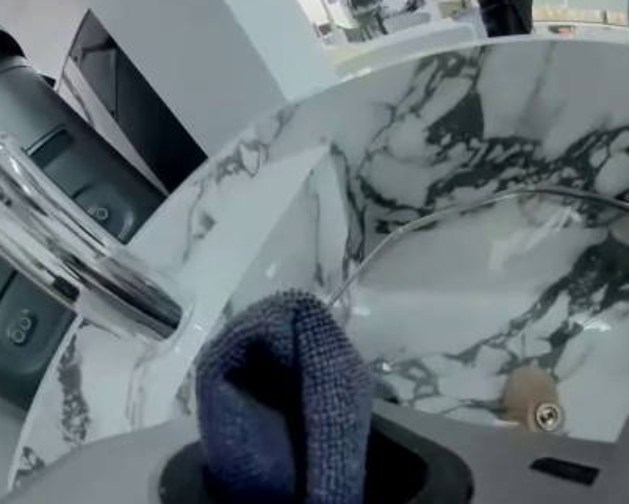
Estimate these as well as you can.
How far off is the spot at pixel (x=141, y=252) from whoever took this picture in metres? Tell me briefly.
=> Maybe 0.151m.
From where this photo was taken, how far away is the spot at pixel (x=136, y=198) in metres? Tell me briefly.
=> The spot at pixel (x=136, y=198) sits about 0.420m away.
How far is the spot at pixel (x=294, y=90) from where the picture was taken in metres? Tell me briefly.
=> Somewhere near 0.322m.
